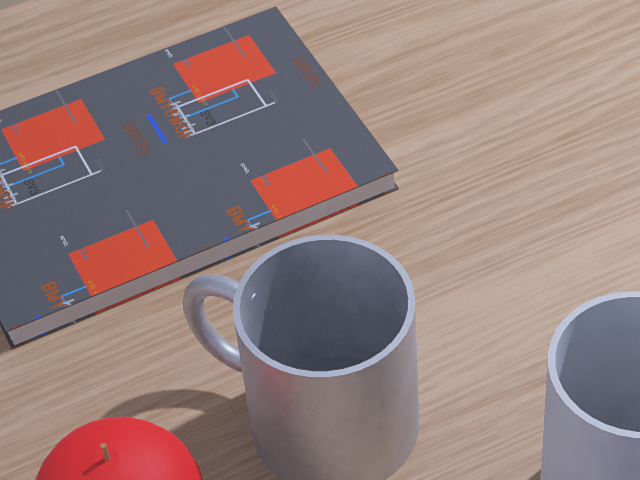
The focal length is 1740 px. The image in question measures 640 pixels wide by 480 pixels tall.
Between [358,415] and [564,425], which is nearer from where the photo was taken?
[564,425]

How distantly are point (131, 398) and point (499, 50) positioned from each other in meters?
0.304

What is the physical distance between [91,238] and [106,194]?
3.1 centimetres

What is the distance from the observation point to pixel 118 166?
3.037 feet

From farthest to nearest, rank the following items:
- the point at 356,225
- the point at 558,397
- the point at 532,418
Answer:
the point at 356,225, the point at 532,418, the point at 558,397

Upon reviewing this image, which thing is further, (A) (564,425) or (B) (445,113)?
(B) (445,113)

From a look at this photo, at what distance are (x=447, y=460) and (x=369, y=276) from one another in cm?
9.5

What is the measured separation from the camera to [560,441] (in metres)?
0.720

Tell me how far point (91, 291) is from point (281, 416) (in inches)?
6.04

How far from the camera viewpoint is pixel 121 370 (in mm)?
855

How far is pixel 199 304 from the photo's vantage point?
0.804 m

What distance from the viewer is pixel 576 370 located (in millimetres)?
758

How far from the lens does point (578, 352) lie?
749 millimetres

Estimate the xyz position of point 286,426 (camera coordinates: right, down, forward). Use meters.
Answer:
(-0.015, 0.082, 0.767)

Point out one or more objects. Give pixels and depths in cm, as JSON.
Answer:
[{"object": "book", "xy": [172, 171], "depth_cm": 92.1}]

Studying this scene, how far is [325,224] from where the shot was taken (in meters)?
0.910

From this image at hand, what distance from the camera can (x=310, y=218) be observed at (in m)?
0.908

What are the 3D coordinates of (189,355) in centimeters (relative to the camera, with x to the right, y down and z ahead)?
(-6.5, 5.7, 85.9)
